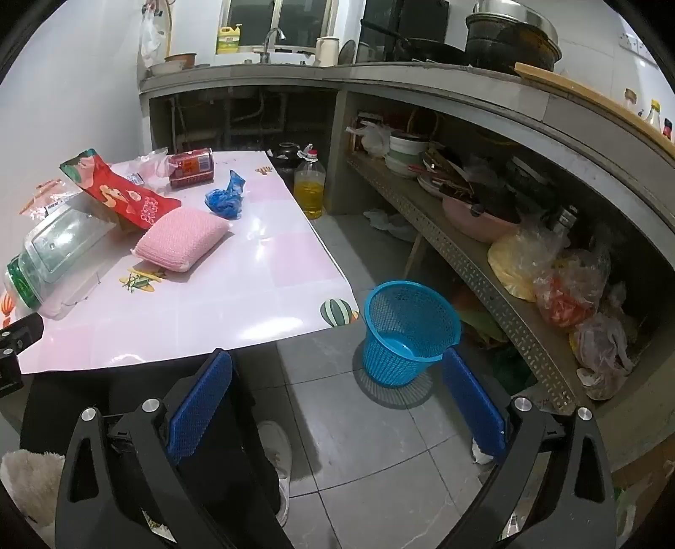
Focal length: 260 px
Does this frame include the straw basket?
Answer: no
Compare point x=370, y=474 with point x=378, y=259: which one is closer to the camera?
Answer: Point x=370, y=474.
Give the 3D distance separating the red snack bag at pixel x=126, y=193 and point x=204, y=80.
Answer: Roughly 1041 millimeters in a straight line.
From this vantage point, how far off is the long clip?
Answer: I don't see a long clip.
